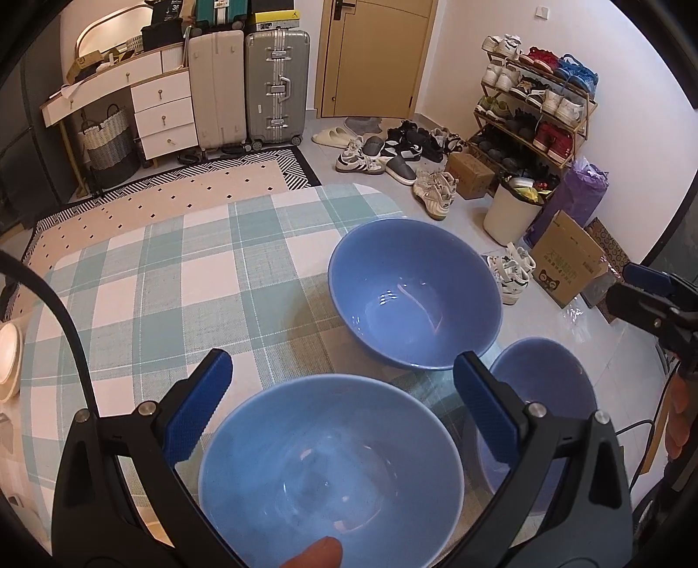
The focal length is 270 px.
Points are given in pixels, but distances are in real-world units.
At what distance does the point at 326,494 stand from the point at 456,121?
2927 mm

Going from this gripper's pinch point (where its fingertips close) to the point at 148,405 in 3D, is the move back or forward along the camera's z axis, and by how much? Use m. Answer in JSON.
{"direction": "back", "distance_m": 0.066}

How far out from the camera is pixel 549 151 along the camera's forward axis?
3.844 ft

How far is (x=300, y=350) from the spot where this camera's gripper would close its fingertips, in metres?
0.215

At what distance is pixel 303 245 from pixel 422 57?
9.787ft

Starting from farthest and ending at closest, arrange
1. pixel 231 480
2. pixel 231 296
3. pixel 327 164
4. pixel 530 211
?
pixel 327 164 > pixel 530 211 > pixel 231 296 > pixel 231 480

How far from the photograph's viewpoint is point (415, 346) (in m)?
0.335

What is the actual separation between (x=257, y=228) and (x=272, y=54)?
1618 millimetres

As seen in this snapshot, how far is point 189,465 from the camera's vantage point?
0.209 m

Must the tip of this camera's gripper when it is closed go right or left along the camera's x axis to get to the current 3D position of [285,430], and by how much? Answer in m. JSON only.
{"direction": "left", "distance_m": 0.054}

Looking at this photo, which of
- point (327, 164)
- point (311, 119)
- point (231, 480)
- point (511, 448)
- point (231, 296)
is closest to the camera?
point (511, 448)

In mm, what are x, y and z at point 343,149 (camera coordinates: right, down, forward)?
(10, -997, 1989)

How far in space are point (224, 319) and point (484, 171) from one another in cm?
185.6

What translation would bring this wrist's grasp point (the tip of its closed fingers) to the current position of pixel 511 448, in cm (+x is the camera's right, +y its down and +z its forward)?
(5.3, 2.0, -7.3)

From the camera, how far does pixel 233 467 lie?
16.7cm

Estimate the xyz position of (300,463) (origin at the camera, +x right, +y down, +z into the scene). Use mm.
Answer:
(-44, 202, 230)

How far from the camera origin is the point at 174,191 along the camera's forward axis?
1494 millimetres

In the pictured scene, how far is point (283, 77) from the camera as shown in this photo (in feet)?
4.754

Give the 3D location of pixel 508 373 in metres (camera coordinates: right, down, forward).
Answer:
(0.197, 0.118, 0.254)

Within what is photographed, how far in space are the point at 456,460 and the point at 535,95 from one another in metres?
1.950

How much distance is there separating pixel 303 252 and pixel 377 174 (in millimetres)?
1481

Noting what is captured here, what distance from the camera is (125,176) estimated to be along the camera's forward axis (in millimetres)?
1511

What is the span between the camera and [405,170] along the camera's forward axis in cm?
170.6

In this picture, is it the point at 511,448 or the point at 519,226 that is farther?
the point at 519,226

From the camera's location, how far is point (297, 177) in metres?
1.652

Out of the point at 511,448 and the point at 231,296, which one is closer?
the point at 511,448

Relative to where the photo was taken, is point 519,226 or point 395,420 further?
point 519,226
